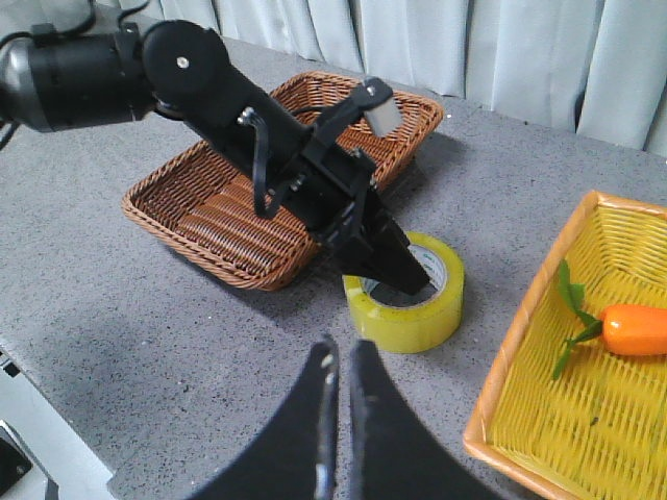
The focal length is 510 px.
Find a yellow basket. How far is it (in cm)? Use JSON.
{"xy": [585, 434], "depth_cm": 38.5}
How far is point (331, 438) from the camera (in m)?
0.090
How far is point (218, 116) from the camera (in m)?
0.333
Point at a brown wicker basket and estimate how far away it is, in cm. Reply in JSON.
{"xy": [193, 202], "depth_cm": 63.3}
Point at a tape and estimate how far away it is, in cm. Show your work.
Location: (403, 325)
Edges: (360, 332), (462, 262)
Size in the image = sqrt((462 - 360)**2 + (332 - 262)**2) = 124 px
Actual size ~ 11.5 cm
Depth = focal length * actual size / size in the image = 510 * 11.5 / 124 = 47.3 cm
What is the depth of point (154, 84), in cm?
31.5
